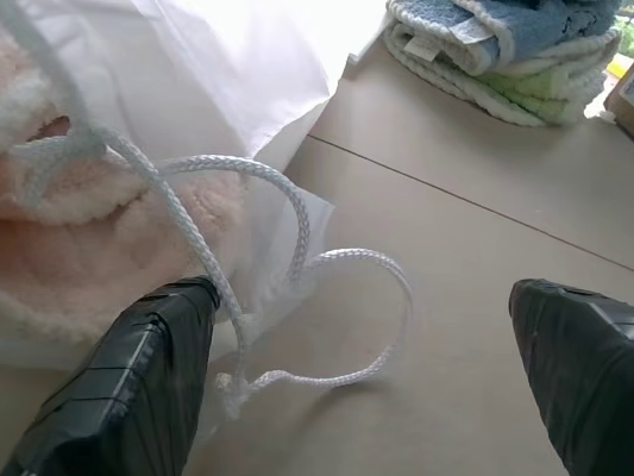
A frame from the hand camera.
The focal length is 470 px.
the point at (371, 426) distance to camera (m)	0.132
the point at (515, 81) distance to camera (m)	0.304
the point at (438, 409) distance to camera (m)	0.139
